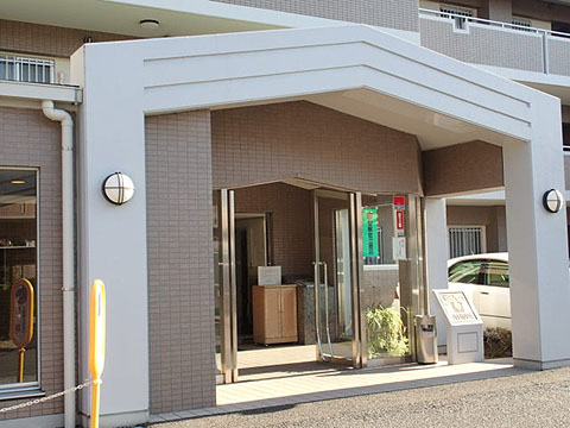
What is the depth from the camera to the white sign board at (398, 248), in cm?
1016.7
